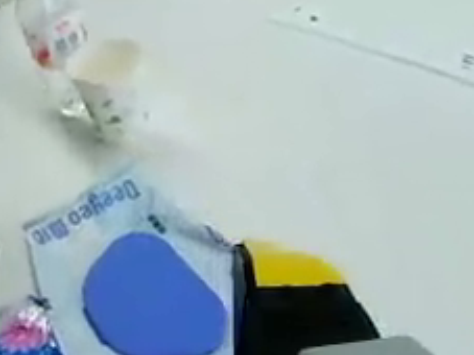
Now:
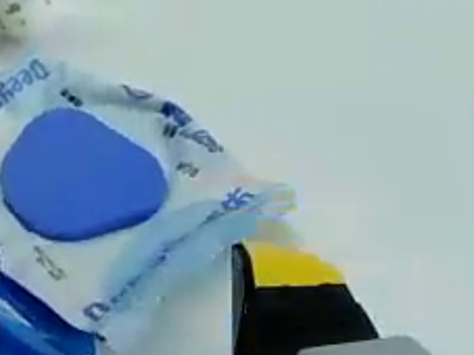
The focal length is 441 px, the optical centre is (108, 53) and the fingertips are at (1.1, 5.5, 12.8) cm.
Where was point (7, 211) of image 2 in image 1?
[85, 321]
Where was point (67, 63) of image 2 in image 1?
[157, 189]
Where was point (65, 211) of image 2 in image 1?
[137, 333]
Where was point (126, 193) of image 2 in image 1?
[192, 328]
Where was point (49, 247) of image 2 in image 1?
out of view
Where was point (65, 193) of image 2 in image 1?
[140, 315]
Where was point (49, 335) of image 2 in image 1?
out of view
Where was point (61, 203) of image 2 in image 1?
[135, 324]
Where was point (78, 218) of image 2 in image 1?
[148, 342]
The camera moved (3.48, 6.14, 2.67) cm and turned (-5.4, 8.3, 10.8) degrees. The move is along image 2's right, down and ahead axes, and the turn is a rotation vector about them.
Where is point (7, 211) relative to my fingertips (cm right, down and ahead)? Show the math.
Same point in image 1: (85, 321)
Lens distortion: too large to triangulate
Depth by eye ≈ 22.3 cm
Right of the camera ≈ -5.4 cm
Down from the camera ≈ 8.6 cm
Offset = (right, down, depth) − fingertips = (-5.4, 8.6, 22.3) − (1.1, 5.5, 12.8) = (-6.5, 3.1, 9.5) cm
Would closing now pinch that exact spot? no
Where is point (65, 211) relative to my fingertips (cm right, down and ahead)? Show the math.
Same point in image 1: (137, 333)
Lens distortion: too large to triangulate
Depth by eye ≈ 20.5 cm
Right of the camera ≈ -2.1 cm
Down from the camera ≈ 7.8 cm
Offset = (right, down, depth) − fingertips = (-2.1, 7.8, 20.5) − (1.1, 5.5, 12.8) = (-3.2, 2.3, 7.7) cm
Would closing now pinch that exact spot? no
